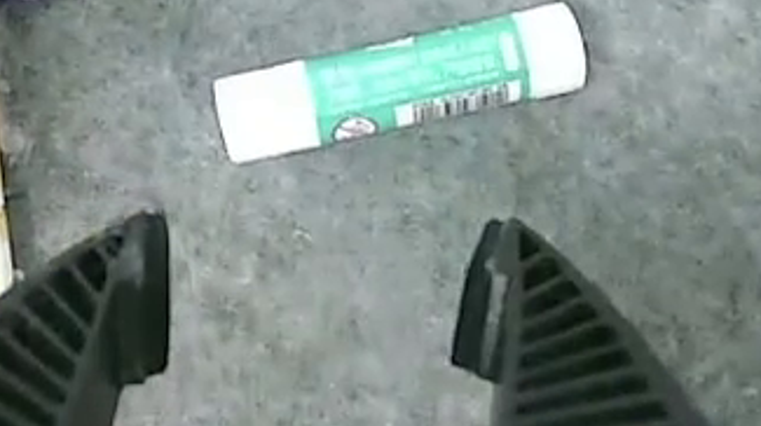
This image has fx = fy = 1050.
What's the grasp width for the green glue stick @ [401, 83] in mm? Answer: about 20 mm
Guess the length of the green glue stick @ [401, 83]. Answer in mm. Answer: about 84 mm
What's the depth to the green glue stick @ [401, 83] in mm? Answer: about 235 mm
